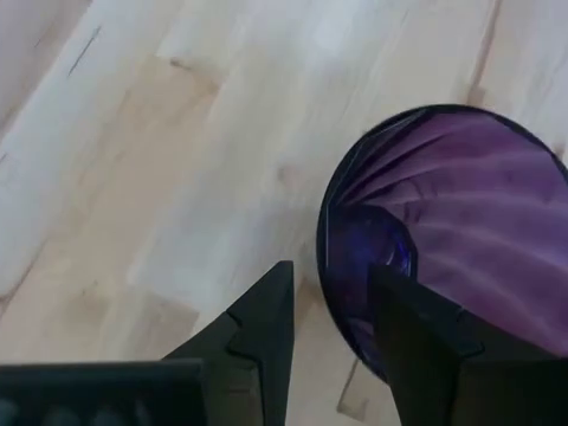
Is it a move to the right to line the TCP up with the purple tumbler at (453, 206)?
Yes

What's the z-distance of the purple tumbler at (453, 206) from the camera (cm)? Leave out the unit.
13.6

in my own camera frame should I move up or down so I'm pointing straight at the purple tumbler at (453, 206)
up

